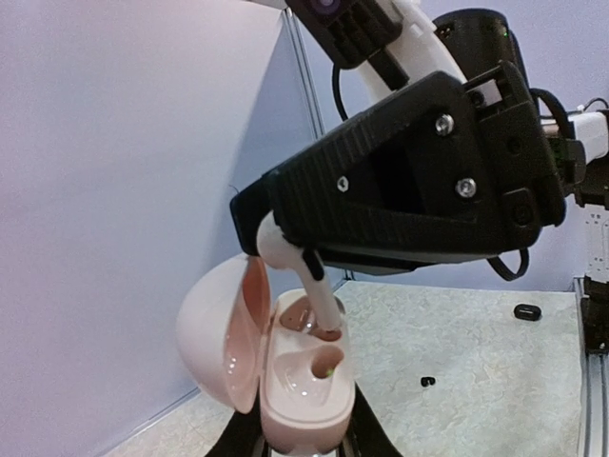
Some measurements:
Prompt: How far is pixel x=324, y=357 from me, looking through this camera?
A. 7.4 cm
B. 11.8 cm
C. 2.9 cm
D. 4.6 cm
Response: A

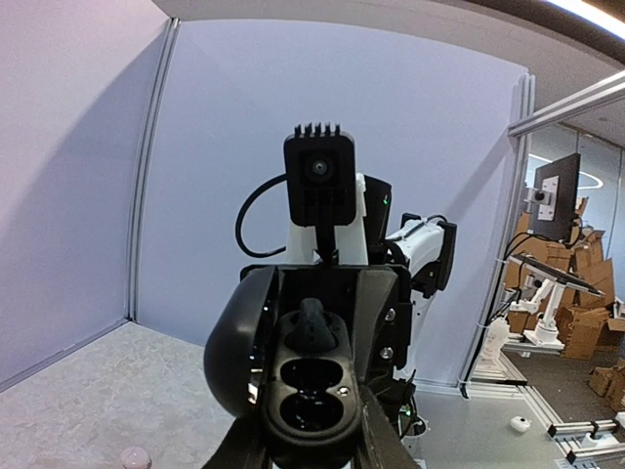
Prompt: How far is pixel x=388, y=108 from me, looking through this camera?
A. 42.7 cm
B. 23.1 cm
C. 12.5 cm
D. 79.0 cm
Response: D

